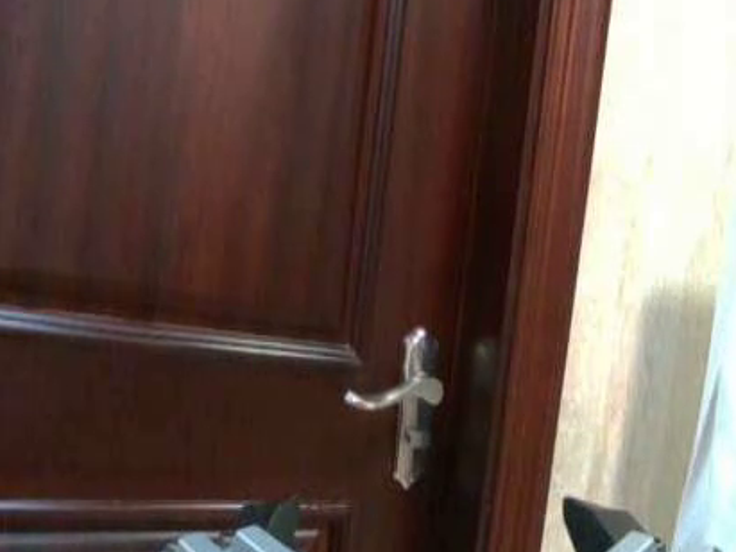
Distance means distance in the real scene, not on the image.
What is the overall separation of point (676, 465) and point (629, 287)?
197mm

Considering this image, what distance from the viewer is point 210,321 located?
0.632m

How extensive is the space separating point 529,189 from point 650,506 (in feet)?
1.174

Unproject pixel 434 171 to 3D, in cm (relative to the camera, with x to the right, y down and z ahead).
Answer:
(8.0, -9.4, 69.9)

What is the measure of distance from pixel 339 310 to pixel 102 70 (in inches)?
11.79

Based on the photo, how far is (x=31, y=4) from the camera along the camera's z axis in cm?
57.2

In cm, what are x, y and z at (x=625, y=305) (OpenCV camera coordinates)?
(31.1, 2.6, 68.4)

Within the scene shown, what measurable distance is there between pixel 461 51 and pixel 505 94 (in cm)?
6.8

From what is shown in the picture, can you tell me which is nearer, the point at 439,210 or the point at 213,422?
the point at 213,422

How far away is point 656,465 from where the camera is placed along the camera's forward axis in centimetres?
71.5

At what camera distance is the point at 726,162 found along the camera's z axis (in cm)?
72.7

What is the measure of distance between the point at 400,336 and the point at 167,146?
298mm

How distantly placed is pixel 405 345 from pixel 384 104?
21.2 cm

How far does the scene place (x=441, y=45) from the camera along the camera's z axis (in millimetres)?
693

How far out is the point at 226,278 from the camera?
0.636 metres

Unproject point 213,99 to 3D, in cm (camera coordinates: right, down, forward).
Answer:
(-15.9, -13.8, 62.5)

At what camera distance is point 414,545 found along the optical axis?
71.6cm

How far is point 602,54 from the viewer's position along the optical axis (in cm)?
62.7

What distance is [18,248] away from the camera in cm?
57.7

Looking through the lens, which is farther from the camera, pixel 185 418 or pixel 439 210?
pixel 439 210

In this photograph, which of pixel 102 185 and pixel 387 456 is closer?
pixel 102 185
